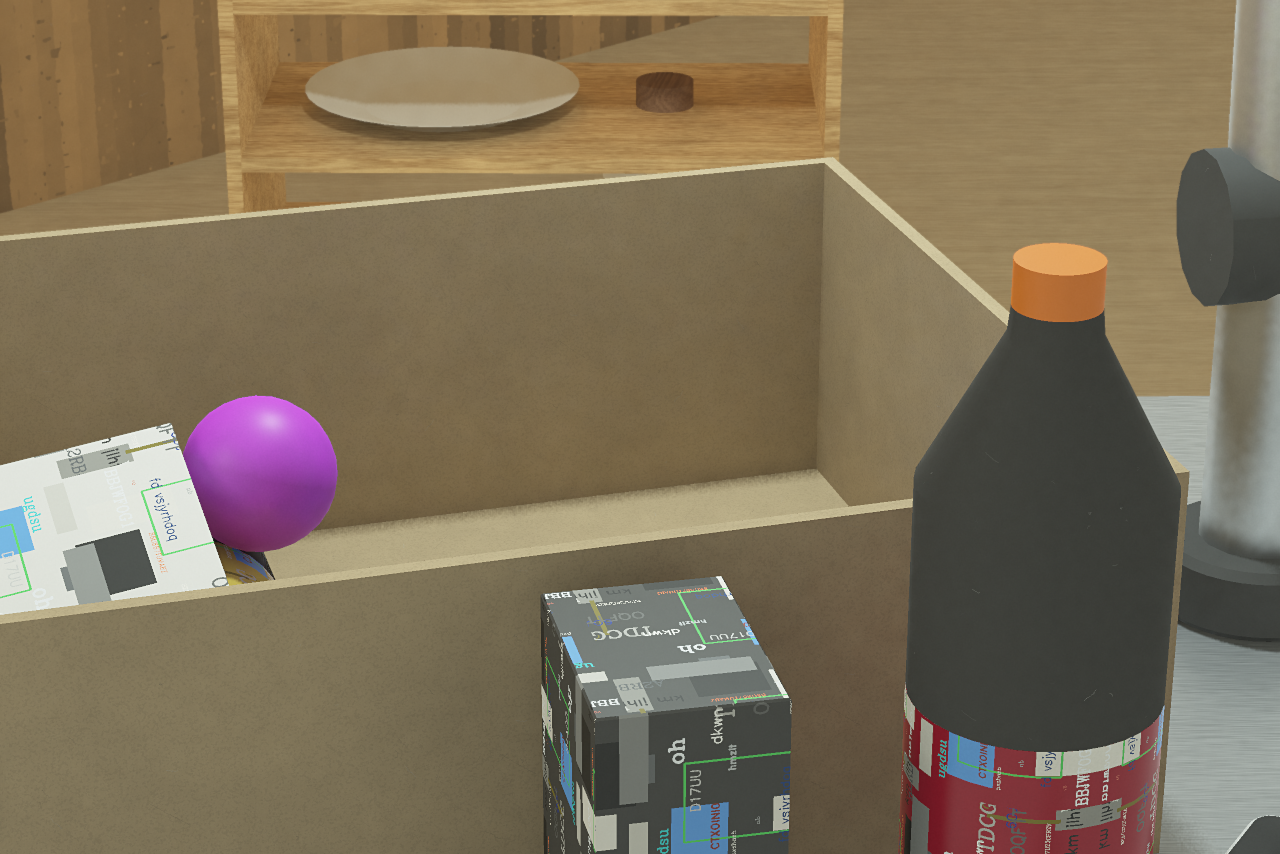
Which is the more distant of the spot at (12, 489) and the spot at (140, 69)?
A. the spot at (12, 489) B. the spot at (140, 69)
B
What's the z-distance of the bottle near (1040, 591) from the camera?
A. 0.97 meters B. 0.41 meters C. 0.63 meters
A
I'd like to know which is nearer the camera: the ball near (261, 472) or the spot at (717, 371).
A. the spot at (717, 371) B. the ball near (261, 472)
B
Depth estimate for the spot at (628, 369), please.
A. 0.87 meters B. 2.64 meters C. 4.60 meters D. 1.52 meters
D
